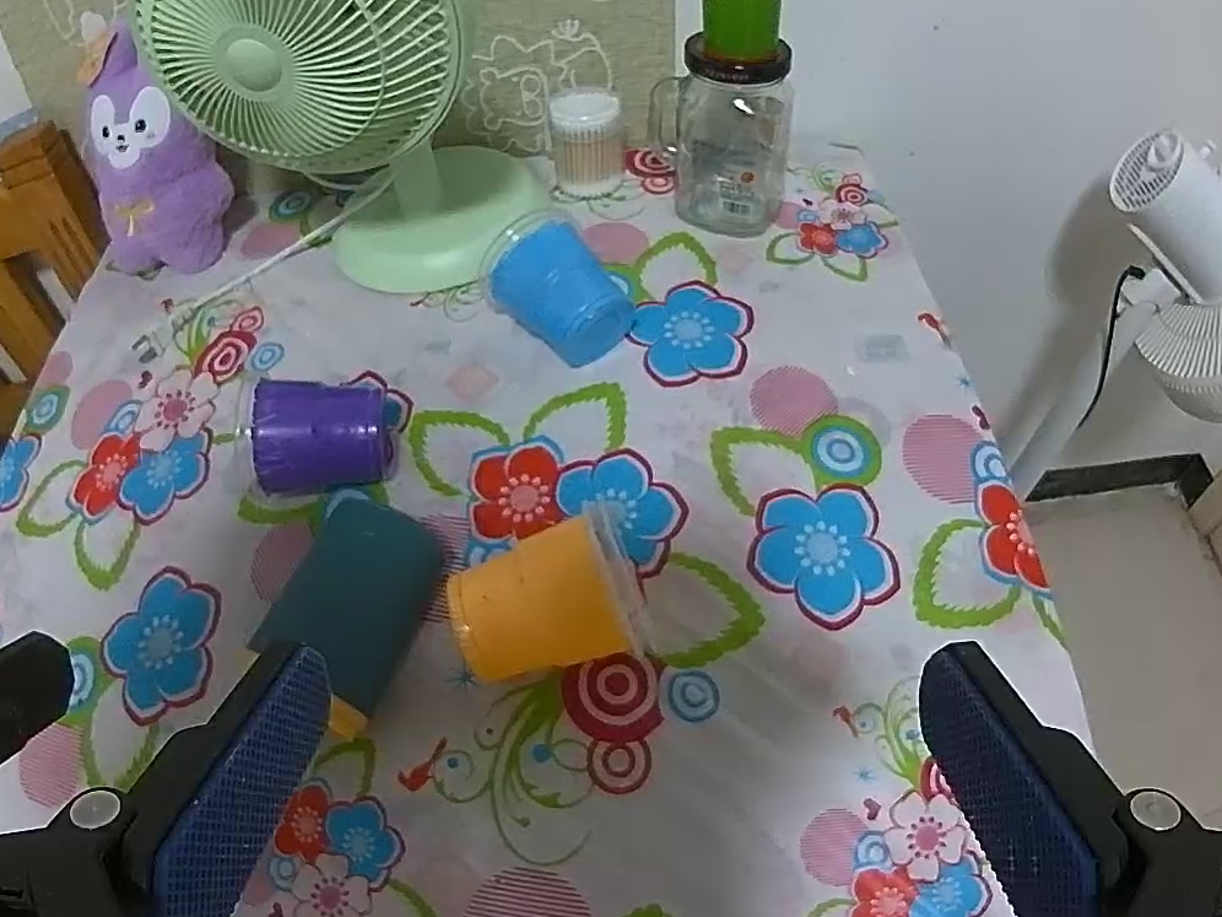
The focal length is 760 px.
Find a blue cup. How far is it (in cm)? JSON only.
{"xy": [561, 291], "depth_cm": 43.9}
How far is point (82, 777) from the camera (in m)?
0.309
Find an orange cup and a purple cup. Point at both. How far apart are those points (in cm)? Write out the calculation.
Orange cup: at (549, 600), depth ≈ 31.1 cm
Purple cup: at (322, 435), depth ≈ 37.9 cm
Offset in the image plane ≈ 14.6 cm
Depth offset = 37.9 − 31.1 = 6.8 cm
Distance = √(offset in the image plane² + depth offset²) = √(14.6² + 6.8²) = 16.1 cm
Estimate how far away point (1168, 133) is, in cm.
50.4
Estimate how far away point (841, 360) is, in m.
0.466
